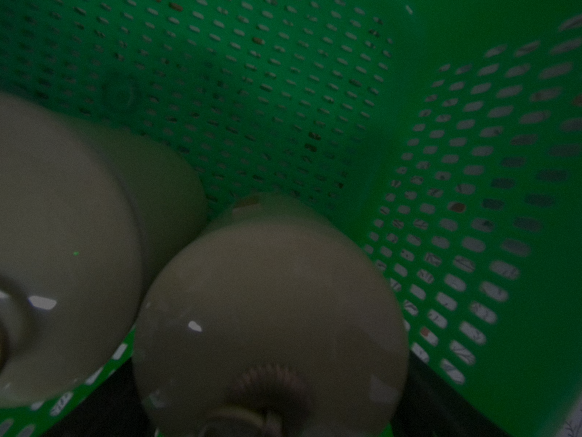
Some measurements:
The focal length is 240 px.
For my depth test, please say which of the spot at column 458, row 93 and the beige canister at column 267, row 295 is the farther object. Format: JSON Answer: {"value": "spot at column 458, row 93"}
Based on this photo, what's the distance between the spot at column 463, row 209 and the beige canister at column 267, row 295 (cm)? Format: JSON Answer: {"value_cm": 9}
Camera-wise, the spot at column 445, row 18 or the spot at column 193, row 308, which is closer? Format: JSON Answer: {"value": "spot at column 193, row 308"}
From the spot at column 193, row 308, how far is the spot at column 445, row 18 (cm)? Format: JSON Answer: {"value_cm": 16}
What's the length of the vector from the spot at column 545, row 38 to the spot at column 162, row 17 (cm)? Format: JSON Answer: {"value_cm": 17}
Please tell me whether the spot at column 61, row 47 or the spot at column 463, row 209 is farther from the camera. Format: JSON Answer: {"value": "spot at column 61, row 47"}
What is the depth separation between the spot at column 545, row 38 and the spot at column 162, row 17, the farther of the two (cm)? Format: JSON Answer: {"value_cm": 4}
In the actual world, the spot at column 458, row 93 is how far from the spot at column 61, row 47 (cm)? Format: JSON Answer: {"value_cm": 21}
